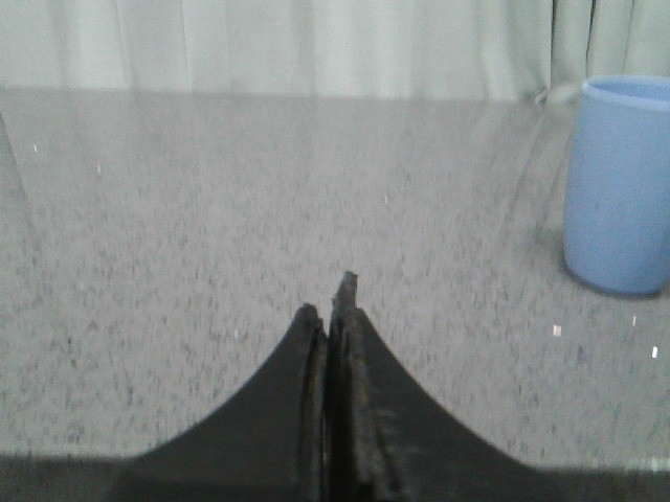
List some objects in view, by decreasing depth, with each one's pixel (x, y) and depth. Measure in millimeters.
- white curtain: [491, 49], 739 mm
- blue cup: [617, 235], 273 mm

